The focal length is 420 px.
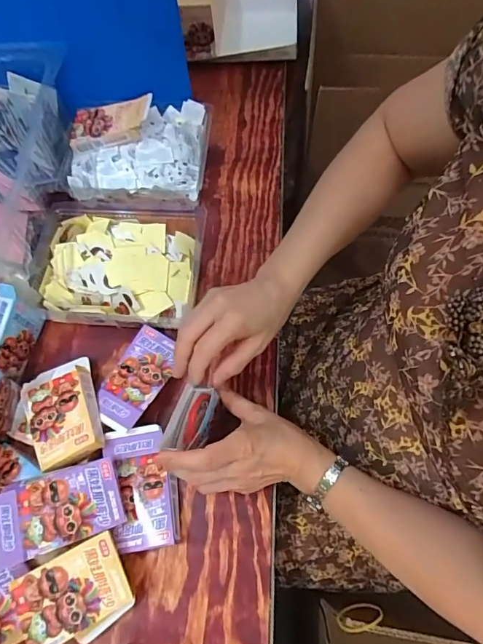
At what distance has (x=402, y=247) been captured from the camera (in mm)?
312

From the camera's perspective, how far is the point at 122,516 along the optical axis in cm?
41.8

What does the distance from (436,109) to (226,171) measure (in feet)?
1.09

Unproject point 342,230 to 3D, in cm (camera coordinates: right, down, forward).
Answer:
(10.2, -9.3, 42.9)

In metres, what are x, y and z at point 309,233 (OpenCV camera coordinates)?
(0.069, -0.090, 0.432)

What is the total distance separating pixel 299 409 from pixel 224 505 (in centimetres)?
15.2

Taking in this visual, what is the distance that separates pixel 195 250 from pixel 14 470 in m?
0.33

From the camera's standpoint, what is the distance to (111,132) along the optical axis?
0.60 metres

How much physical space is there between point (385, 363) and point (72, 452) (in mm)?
327

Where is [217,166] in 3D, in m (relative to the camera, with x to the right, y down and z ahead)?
(-0.037, -0.240, 0.653)

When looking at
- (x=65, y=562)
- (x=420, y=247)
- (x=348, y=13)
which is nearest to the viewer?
(x=420, y=247)

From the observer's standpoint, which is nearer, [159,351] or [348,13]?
[159,351]

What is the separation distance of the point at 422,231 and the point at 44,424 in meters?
0.41

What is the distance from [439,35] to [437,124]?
0.81 meters

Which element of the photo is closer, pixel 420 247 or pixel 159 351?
pixel 420 247

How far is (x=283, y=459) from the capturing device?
1.338 feet

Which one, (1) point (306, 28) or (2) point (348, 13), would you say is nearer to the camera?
(2) point (348, 13)

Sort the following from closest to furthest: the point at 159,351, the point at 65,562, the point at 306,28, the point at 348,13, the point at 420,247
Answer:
the point at 420,247, the point at 65,562, the point at 159,351, the point at 348,13, the point at 306,28

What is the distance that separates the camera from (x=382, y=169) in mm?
404

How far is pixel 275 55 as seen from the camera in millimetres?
728

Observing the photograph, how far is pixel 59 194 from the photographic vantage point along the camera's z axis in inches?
23.77

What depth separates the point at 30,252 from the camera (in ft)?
1.78

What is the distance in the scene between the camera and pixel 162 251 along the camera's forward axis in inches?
21.55
